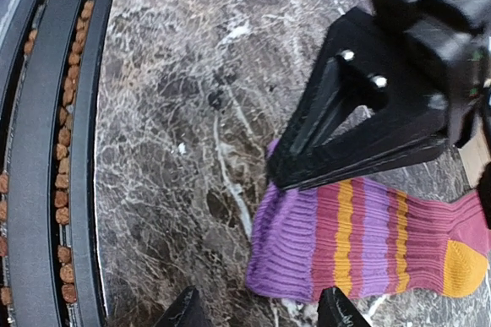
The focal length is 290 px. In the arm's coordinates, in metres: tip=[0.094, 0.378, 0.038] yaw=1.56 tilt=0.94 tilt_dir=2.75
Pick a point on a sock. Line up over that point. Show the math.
Sock: at (356, 235)
Spot straight below the gripper: (232, 293)
Offset right in the image ~ 0.071 m
Offset up in the image ~ 0.029 m
Image right, in the arm's axes = (cos(yaw), sin(yaw)) = (cos(1.56), sin(1.56)) = (0.011, 1.000)
Image up, in the arm's axes = (-sin(yaw), cos(yaw)) = (-1.000, 0.011)
Move = offset right * image right + offset up * image up = 0.071 * (0.011, 1.000) + 0.029 * (-1.000, 0.011) = (-0.028, 0.071) m
Goal = tip + move = (0.094, 0.378) + (-0.028, 0.071) = (0.066, 0.449) m
Distance to move = sqrt((-0.028)**2 + 0.071**2) = 0.076 m
Already lined up (within 0.02 m)? 0.076 >= 0.02, so no
